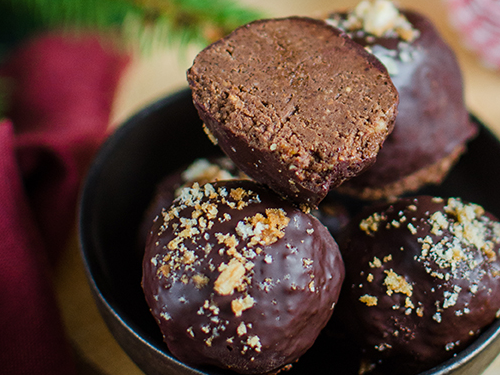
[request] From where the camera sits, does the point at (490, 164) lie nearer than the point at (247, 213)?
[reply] Nope
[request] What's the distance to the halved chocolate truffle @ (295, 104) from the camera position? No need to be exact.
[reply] Around 324 mm
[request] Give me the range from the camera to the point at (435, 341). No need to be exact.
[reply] Around 336 mm
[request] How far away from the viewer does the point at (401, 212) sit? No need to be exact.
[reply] Around 345 mm
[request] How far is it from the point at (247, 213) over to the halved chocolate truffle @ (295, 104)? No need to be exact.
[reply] Around 23 mm
